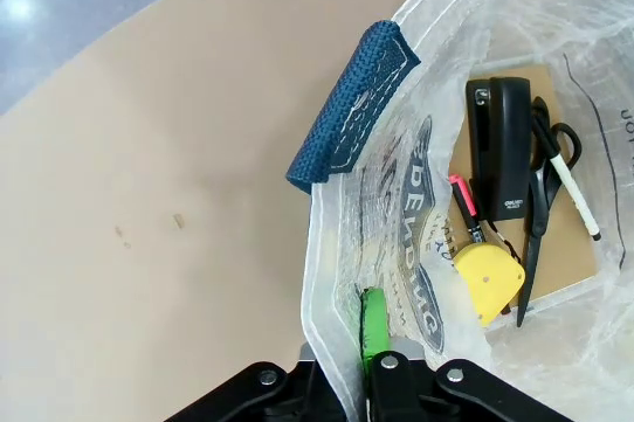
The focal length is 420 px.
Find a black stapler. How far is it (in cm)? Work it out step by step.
Position in the image: (500, 124)
Edges: (497, 77), (504, 218)
Apparent size = sqrt((504 - 497)**2 + (218 - 77)**2) = 141 px
Actual size ~ 10.7 cm
Depth = focal length * actual size / apparent size = 420 * 10.7 / 141 = 31.9 cm
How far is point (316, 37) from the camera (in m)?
0.34
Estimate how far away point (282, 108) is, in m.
0.34
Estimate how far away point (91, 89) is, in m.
0.31
